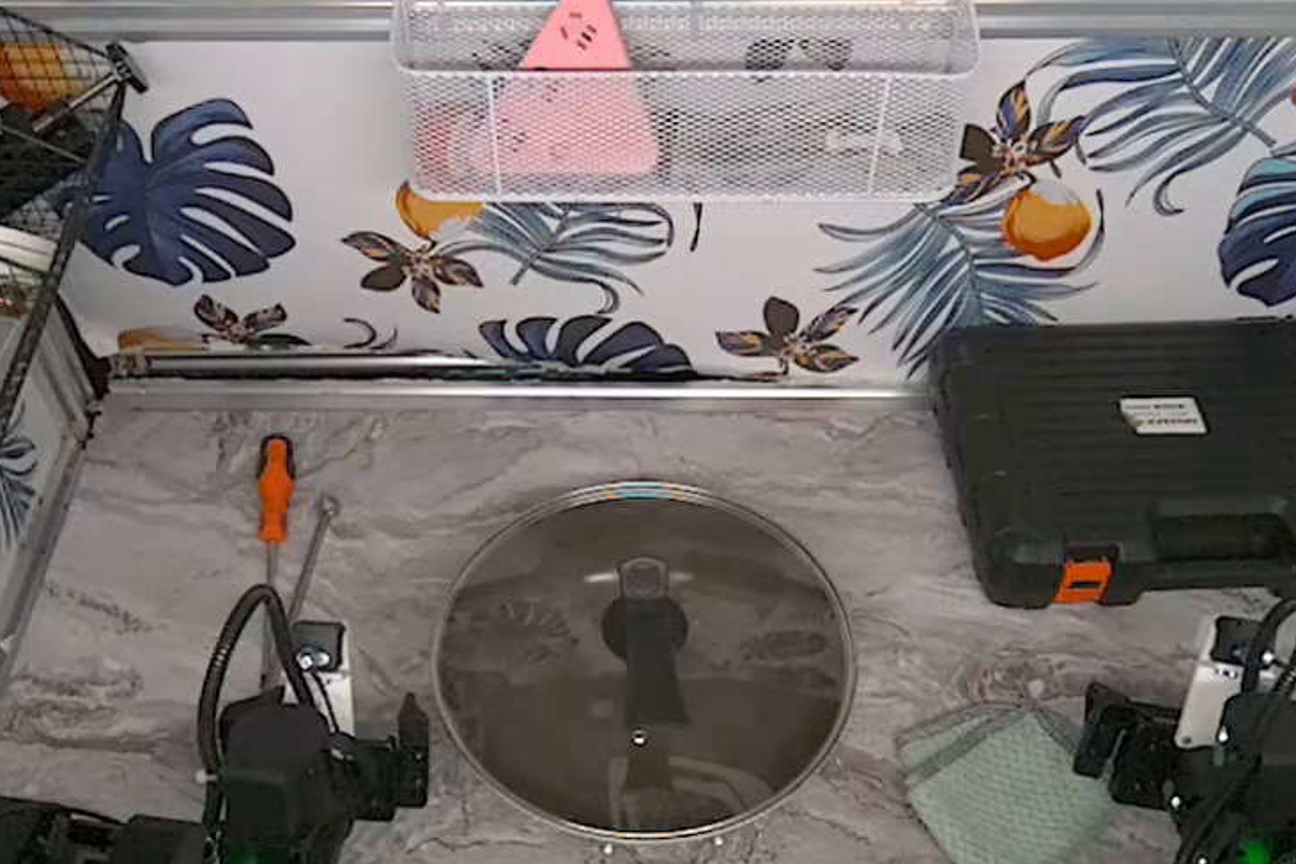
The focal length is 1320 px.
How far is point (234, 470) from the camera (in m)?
1.180
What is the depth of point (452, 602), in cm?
98.4
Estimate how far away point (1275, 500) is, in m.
1.053
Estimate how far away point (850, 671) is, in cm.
94.8
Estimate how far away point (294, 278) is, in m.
1.194
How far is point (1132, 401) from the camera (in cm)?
113.5
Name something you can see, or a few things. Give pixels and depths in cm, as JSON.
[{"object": "black tool case", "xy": [1213, 447], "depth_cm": 111.0}]
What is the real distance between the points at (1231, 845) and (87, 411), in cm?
103.3
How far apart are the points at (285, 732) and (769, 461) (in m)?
0.568
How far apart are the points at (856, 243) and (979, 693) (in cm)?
40.0
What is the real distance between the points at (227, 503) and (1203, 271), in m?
0.892
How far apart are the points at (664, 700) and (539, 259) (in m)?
0.491
